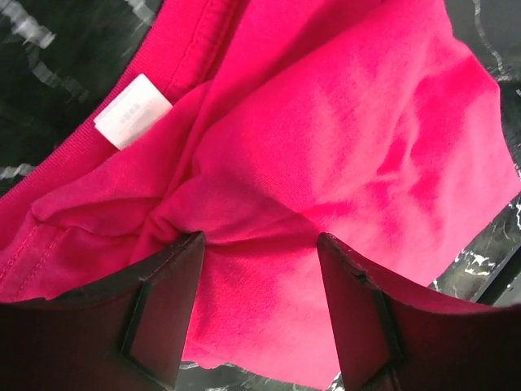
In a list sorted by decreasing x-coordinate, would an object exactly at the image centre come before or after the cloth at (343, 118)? after
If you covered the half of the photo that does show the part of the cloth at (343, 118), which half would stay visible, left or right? left
